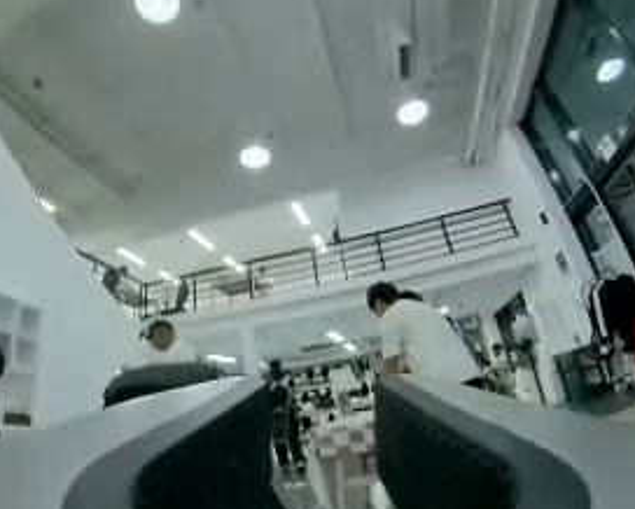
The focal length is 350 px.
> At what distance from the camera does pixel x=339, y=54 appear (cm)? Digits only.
537.6
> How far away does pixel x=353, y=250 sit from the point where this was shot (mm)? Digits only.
6777
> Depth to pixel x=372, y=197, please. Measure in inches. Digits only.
283.8
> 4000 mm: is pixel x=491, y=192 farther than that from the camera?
yes
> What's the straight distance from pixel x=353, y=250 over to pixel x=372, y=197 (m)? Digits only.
1.287
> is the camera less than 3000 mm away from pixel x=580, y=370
no
